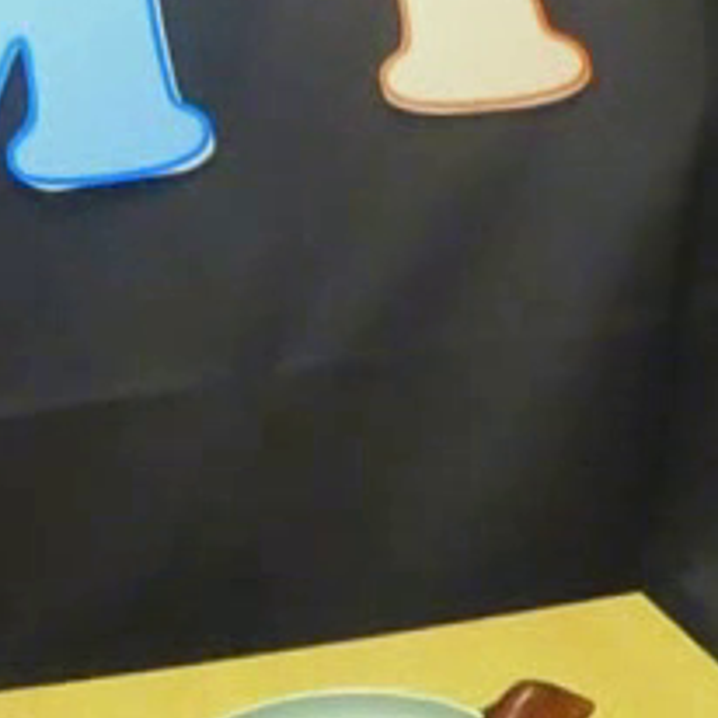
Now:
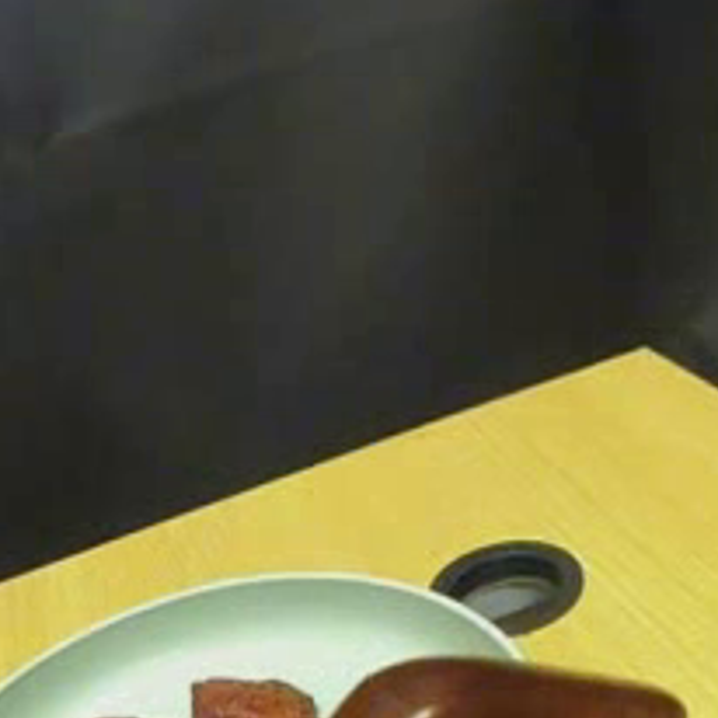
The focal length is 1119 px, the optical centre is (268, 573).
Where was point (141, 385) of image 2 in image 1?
[294, 549]
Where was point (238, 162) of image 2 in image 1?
[399, 409]
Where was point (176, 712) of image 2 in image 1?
out of view
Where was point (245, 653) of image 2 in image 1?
out of view
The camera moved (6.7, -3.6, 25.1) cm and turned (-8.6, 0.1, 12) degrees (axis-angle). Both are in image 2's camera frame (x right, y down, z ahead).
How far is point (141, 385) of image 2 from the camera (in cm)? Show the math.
Same point in image 1: (294, 549)
Lens distortion: too large to triangulate
Depth ~ 58.2 cm
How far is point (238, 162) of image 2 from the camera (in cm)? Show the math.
Same point in image 1: (399, 409)
Lens distortion: too large to triangulate
Depth ~ 53.8 cm
